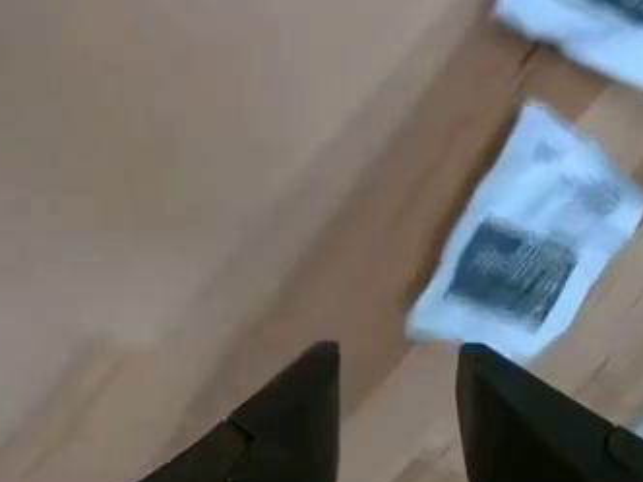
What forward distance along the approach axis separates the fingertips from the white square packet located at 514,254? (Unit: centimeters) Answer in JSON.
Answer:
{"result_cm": 5.0}
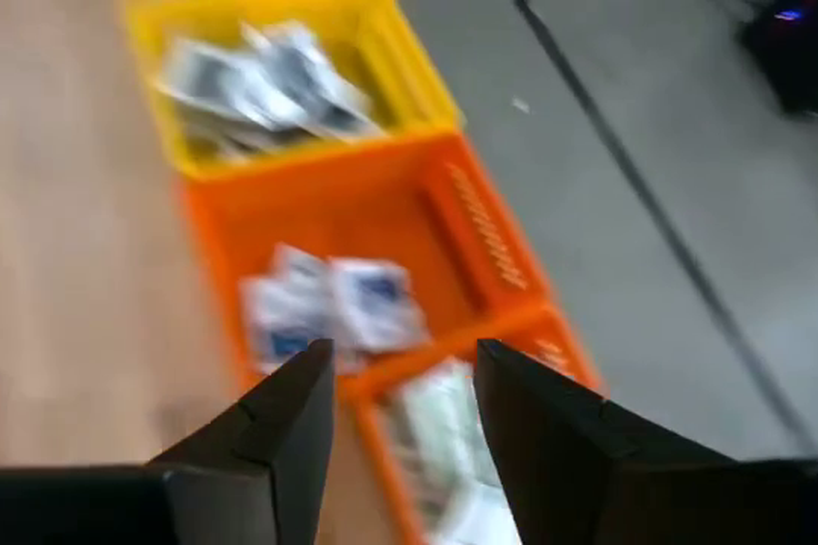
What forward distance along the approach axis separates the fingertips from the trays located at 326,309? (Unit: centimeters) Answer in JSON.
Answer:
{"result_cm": 13.1}
